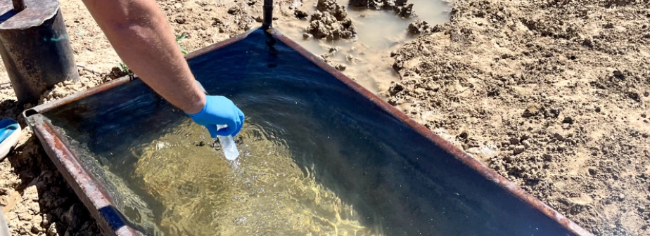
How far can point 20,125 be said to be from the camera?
8.96ft

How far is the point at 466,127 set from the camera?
9.62ft

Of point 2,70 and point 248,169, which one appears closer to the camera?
point 248,169

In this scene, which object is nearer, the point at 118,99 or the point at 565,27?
the point at 118,99

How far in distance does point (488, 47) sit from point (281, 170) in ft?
6.10

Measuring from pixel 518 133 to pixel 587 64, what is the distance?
3.08ft

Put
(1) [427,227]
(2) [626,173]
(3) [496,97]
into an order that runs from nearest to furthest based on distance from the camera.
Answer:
(1) [427,227] → (2) [626,173] → (3) [496,97]

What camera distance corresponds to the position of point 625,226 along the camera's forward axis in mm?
2313

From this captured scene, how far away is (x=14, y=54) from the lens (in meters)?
2.54

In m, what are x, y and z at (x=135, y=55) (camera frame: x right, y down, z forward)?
(-0.49, -0.16, 1.30)

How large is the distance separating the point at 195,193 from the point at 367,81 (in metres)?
1.42

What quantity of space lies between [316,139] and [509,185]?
1054 millimetres

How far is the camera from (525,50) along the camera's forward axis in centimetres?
350

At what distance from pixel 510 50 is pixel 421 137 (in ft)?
5.73

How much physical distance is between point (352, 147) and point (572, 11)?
244 centimetres

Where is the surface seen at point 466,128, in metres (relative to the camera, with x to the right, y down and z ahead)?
(0.83, 0.06, 2.93)

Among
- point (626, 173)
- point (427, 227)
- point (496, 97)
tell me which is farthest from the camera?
point (496, 97)

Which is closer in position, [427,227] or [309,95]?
[427,227]

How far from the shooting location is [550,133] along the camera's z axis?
2.81 m

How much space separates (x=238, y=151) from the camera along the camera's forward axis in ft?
8.39

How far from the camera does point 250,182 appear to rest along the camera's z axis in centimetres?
251

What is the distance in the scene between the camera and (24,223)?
87.7 inches

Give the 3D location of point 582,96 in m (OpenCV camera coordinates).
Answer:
(1.59, -0.13, 3.06)
